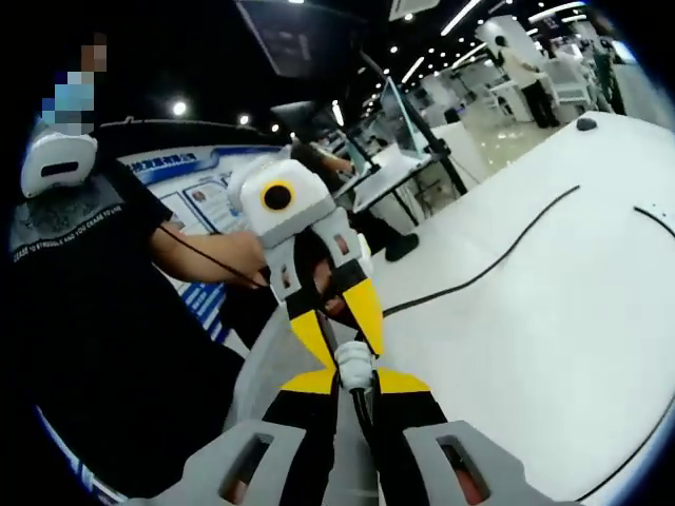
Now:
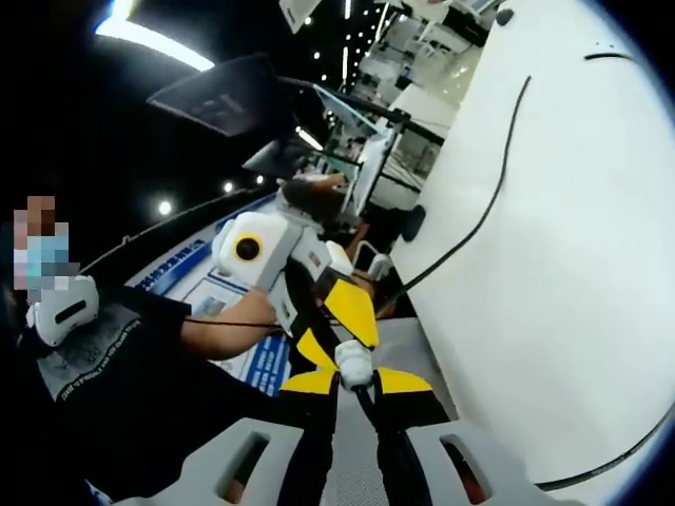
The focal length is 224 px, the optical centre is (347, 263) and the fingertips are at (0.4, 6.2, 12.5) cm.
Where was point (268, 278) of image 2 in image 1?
[277, 236]
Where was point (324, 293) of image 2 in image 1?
[346, 285]
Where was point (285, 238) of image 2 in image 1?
[317, 207]
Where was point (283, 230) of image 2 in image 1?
[320, 198]
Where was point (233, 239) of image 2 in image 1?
[267, 180]
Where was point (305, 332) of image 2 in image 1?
[304, 313]
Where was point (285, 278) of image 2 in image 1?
[294, 245]
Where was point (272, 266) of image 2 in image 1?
[289, 226]
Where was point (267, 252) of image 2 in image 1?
[293, 210]
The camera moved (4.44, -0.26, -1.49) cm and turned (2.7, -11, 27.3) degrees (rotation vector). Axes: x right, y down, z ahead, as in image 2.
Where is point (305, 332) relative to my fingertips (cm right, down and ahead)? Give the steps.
Same point in image 1: (304, 313)
Lens distortion: small
Corrected for the turn = (304, 313) rotated by (-2.7, 11, -27.3) degrees = (376, 328)
Shift in x = 376 - 305 = 71 px
Pixels from centre = 376 - 347 = 29 px
Depth = (focal length * move right - pixels from centre * move ahead) / shift = (224 * 4.44 - 29 * (-1.49)) / 71 = (994.56 - (-43.21)) / 71 = 1037.77 / 71 = 14.6 cm
Right of the camera ≈ -2.9 cm
Down from the camera ≈ 4.8 cm
From the fingertips = (right, down, depth) - fingertips = (-2.9, 4.8, 14.6) - (0.4, 6.2, 12.5) = (-3.3, -1.4, 2.1) cm
Would closing now pinch that exact spot? no
